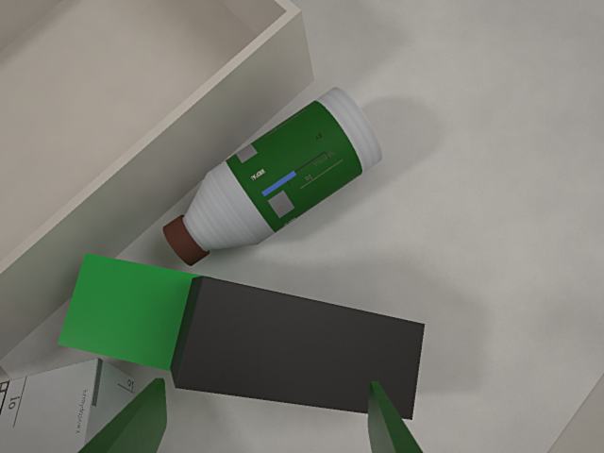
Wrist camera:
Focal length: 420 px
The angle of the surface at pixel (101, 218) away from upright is 0 degrees.
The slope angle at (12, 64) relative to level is 0 degrees.
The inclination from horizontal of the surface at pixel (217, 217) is 34 degrees.
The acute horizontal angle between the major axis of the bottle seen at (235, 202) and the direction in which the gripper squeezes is 34 degrees.
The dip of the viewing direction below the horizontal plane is 74 degrees.
